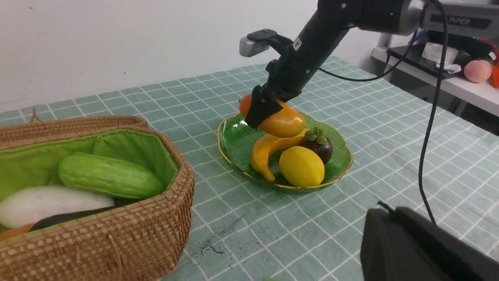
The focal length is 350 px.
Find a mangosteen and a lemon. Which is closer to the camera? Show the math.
Mangosteen: at (314, 141), depth: about 62.6 cm
Lemon: at (300, 163), depth: about 56.6 cm
Comparison: 56.6 < 62.6
Answer: lemon
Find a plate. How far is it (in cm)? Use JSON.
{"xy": [238, 136], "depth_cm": 68.8}
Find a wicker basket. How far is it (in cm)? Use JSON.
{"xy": [122, 244], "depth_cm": 35.8}
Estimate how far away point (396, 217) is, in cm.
10.7
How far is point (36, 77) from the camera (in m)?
0.681
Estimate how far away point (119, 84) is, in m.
0.794
